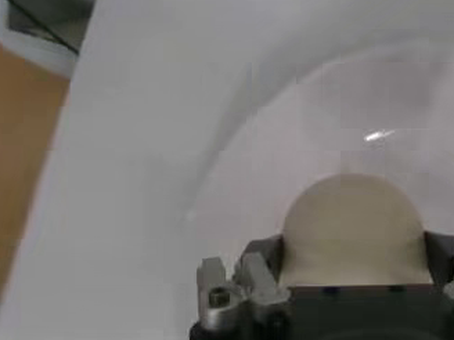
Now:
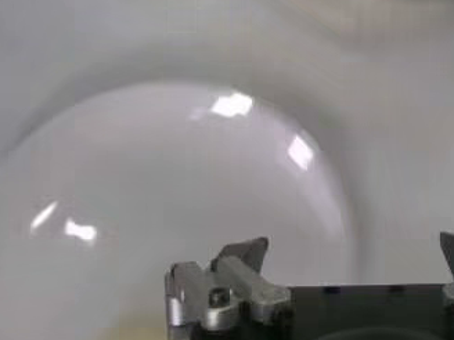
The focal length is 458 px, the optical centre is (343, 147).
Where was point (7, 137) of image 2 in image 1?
[200, 153]
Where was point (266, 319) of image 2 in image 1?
on the gripper
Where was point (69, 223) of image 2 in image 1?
hidden
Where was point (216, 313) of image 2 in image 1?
on the gripper
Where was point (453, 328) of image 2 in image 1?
on the gripper
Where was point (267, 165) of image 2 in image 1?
out of view
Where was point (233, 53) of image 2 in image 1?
out of view
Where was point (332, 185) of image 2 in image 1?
out of view
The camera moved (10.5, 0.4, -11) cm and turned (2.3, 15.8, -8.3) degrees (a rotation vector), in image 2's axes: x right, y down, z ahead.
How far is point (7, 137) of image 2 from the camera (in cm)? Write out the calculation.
In image 1: (200, 153)
Lens distortion: too large to triangulate
Estimated depth ≈ 37.7 cm
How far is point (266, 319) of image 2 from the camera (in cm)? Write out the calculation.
In image 1: it moves with the camera, so can't triangulate
Estimated depth ≈ 14.4 cm
